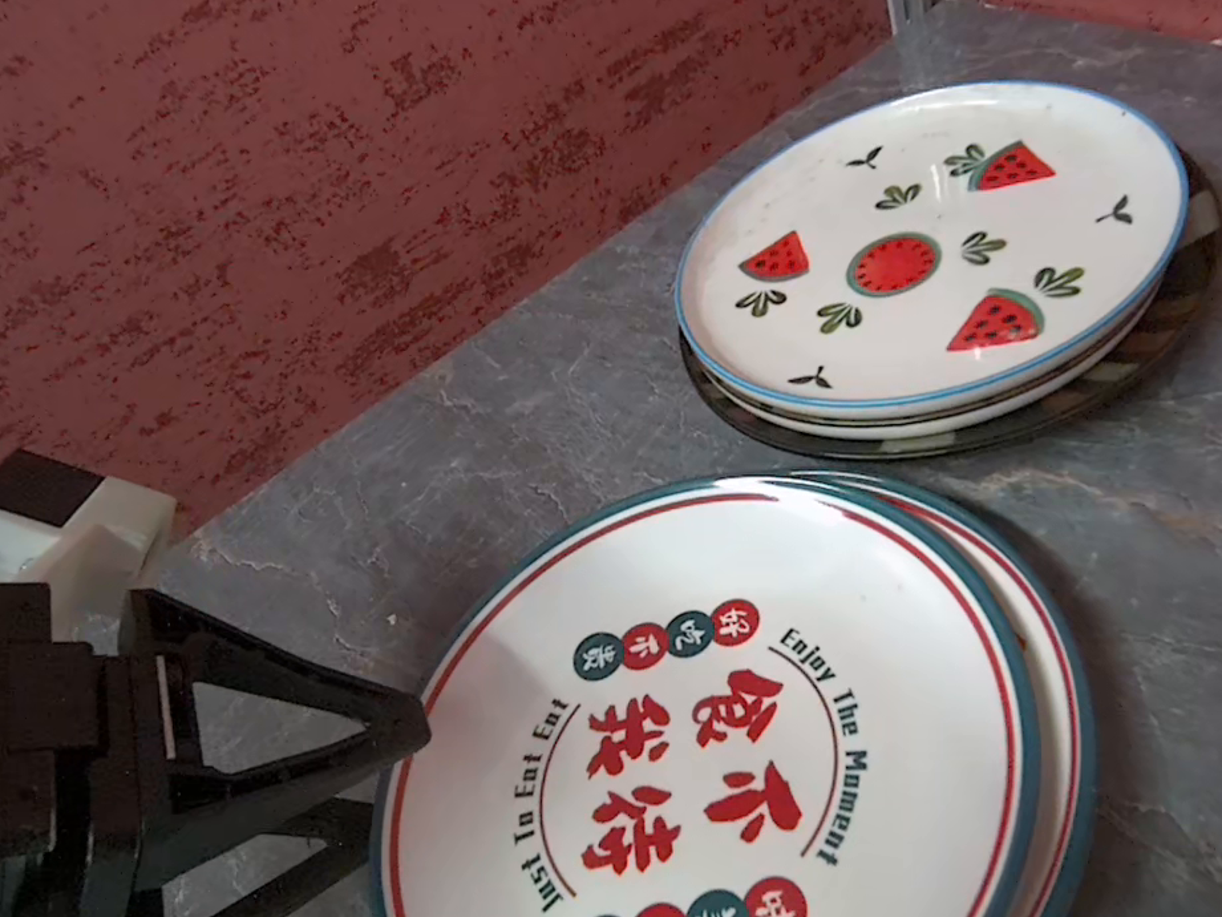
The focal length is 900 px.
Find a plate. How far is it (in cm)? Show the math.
Pixel: (941, 246)
Edges: (684, 336), (1184, 169)
Apparent size = sqrt((1184 - 684)^2 + (336 - 169)^2) = 527 px
Actual size ≈ 20.3 cm
Depth = focal length * actual size / apparent size = 900 * 20.3 / 527 = 34.7 cm
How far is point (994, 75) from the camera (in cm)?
51.3
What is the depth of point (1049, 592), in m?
0.30
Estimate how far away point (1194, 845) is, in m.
0.24
